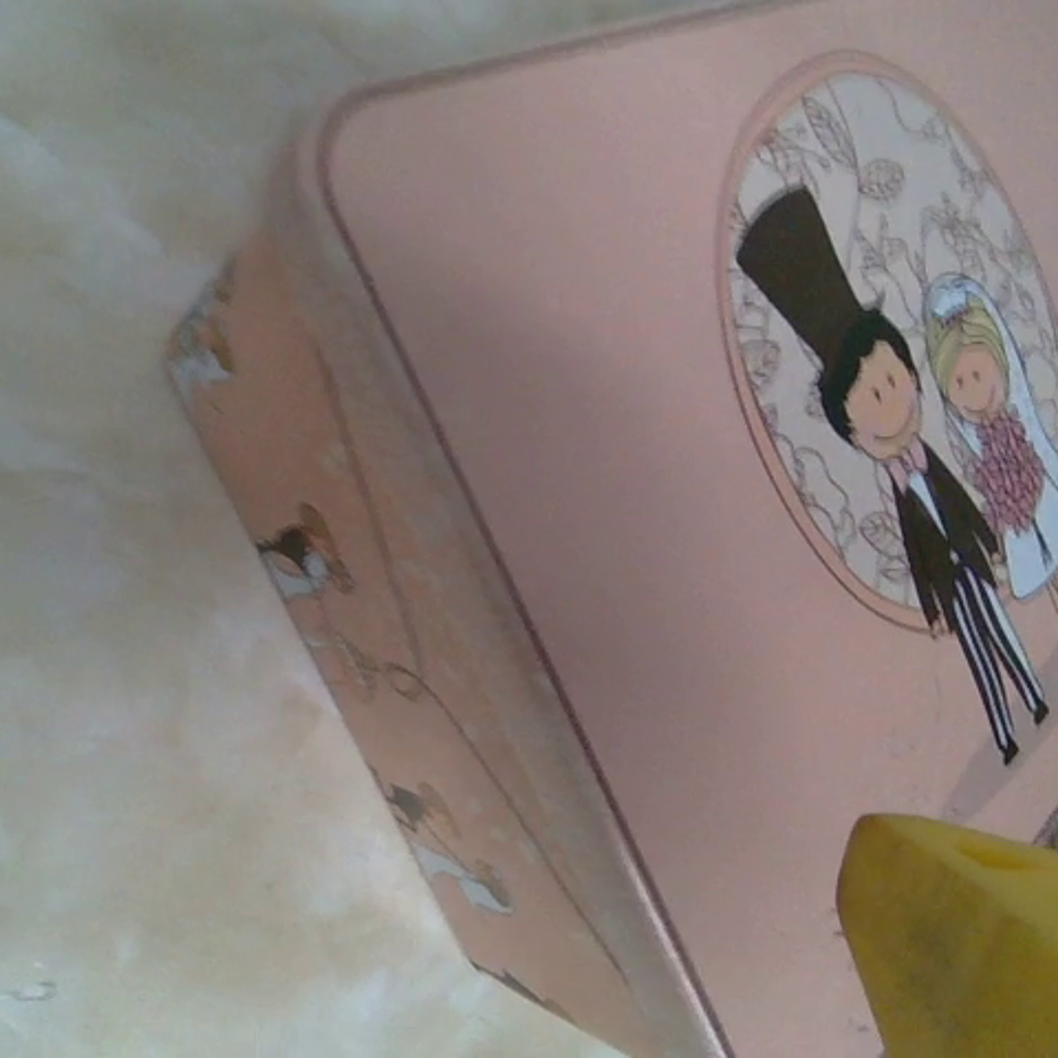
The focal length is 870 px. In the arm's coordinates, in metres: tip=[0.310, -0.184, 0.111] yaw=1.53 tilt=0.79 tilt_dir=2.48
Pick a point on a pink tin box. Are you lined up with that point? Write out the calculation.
Pink tin box: at (649, 380)
Where the gripper would land if it went straight down: (162, 769)
Error right in the image ~ 0.051 m
Error up in the image ~ 0.066 m
Image right, in the arm's axes = (cos(yaw), sin(yaw)) = (cos(1.53), sin(1.53)) = (0.041, 0.999)
Image up, in the arm's axes = (-sin(yaw), cos(yaw)) = (-0.999, 0.041)
Move = error right * image right + error up * image up = 0.051 * (0.041, 0.999) + 0.066 * (-0.999, 0.041) = (-0.064, 0.054) m
New position = tip + move = (0.310, -0.184) + (-0.064, 0.054) = (0.246, -0.130) m
Length of the move = sqrt((-0.064)**2 + 0.054**2) = 0.084 m
Lined up (within 0.02 m)? 0.084 >= 0.02, so no
